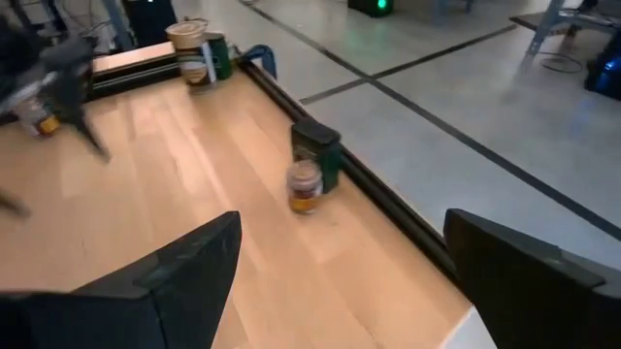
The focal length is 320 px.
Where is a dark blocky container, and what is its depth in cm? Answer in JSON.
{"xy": [315, 140], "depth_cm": 35.0}
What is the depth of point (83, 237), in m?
0.36
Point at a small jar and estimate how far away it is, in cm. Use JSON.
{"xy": [305, 185], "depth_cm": 34.9}
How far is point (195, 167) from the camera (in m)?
0.44
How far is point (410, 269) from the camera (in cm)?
32.1
